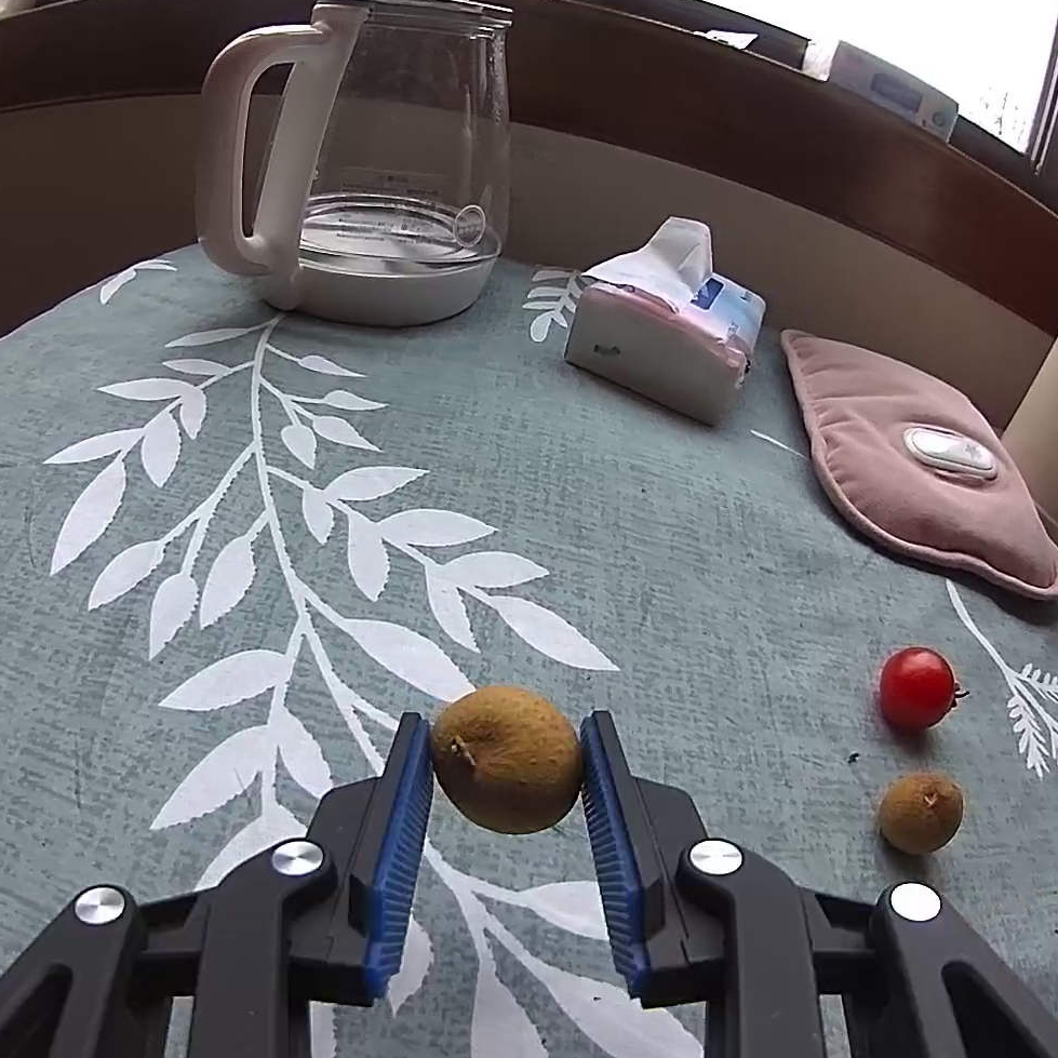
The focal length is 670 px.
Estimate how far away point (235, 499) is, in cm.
21.2
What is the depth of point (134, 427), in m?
0.223
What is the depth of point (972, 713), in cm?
21.3
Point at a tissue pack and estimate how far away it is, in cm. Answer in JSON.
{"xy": [659, 324], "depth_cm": 31.4}
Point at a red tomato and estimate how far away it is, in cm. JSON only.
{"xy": [918, 685], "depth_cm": 19.3}
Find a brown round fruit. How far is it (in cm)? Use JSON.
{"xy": [509, 763], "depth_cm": 10.8}
